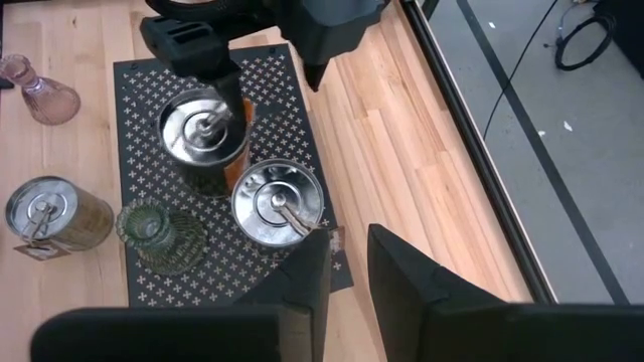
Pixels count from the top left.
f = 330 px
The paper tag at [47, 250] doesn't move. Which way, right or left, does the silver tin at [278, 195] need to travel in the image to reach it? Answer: left
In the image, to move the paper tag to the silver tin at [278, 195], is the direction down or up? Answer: up
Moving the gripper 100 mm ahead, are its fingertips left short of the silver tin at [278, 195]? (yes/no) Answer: Yes.
